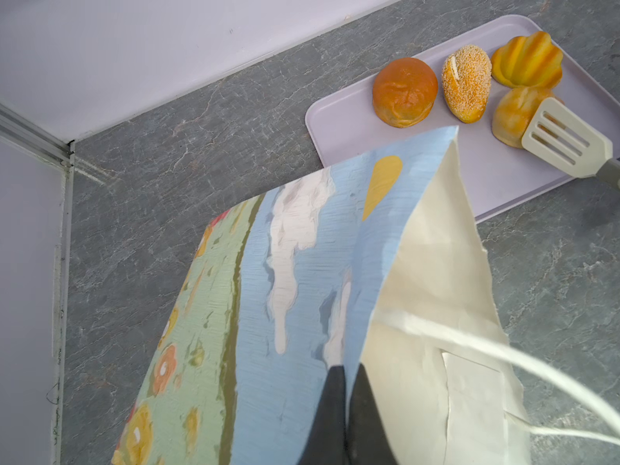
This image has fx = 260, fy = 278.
**Work out whether, in its camera frame, the gripper shifts up or down to point straight at the lilac tray at (338, 130).**
up

**Guess how far the lilac tray at (338, 130) is from the lens. Answer in centimeters.**
40.7

